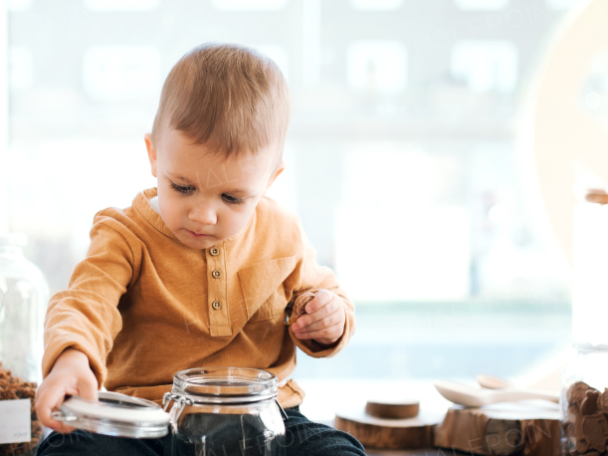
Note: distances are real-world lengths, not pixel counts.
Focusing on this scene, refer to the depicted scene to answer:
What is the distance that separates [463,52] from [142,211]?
1.49 meters

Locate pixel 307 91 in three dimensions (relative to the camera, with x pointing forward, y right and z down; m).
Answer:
(2.29, 0.01, -0.36)

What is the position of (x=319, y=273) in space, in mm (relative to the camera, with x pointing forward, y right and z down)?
(1201, 20, 64)

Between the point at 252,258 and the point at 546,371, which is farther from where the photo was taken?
the point at 546,371

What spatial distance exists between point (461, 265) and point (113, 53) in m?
1.09

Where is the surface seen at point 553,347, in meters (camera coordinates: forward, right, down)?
(2.42, 0.67, 0.33)

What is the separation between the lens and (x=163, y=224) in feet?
3.55

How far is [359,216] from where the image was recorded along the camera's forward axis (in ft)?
7.58

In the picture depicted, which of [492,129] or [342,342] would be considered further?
[492,129]

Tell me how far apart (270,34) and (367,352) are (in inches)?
35.7

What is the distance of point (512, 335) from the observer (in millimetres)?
2408

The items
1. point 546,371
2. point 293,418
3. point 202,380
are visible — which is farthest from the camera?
point 546,371

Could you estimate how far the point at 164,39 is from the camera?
7.35 ft

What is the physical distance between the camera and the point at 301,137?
7.49ft

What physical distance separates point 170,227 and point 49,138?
1.29 meters

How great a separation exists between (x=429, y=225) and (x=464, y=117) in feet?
0.98

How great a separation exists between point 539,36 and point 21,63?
1391 mm

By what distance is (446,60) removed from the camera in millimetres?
2354

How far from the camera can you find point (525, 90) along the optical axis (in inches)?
94.3

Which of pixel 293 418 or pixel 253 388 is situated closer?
pixel 253 388

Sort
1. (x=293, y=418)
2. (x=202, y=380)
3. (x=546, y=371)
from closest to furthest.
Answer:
1. (x=202, y=380)
2. (x=293, y=418)
3. (x=546, y=371)

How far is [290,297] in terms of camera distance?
1.15 meters

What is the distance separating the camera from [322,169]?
7.51 feet
